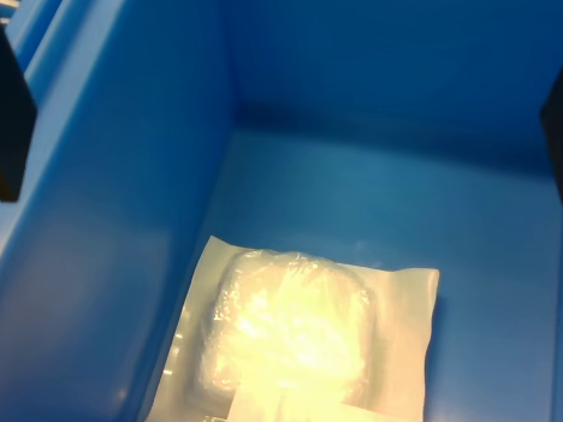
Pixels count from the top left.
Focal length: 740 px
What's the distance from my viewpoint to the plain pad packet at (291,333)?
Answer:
Looks like 0.244 m.
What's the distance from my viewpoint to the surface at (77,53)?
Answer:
Looks like 0.179 m.
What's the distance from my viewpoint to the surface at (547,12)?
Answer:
Looks like 0.240 m.
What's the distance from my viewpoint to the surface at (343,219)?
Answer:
Looks like 0.293 m.
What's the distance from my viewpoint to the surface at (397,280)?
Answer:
Looks like 0.265 m.
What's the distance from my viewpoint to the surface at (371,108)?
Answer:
Looks like 0.301 m.
